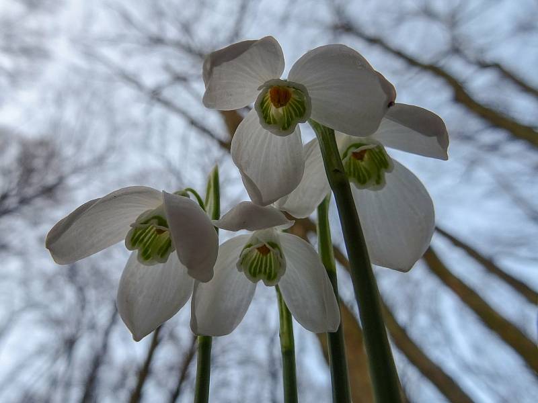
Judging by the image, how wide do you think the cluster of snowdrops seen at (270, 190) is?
5.9 cm
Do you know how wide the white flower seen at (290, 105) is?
2.9 cm
